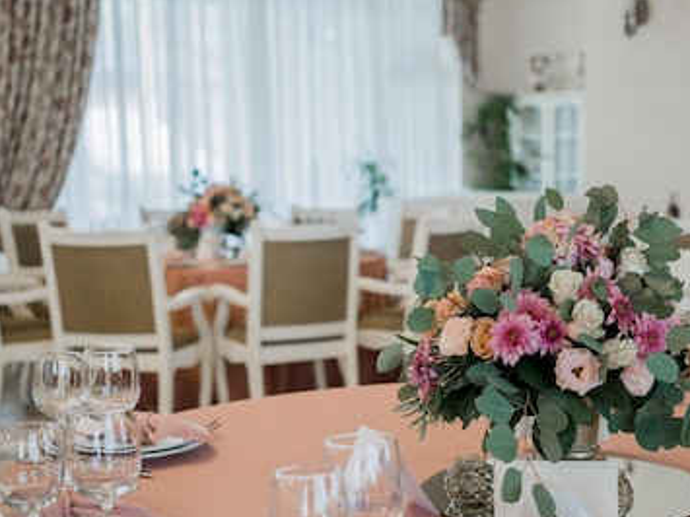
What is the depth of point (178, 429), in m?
2.137
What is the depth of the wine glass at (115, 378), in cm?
193.5
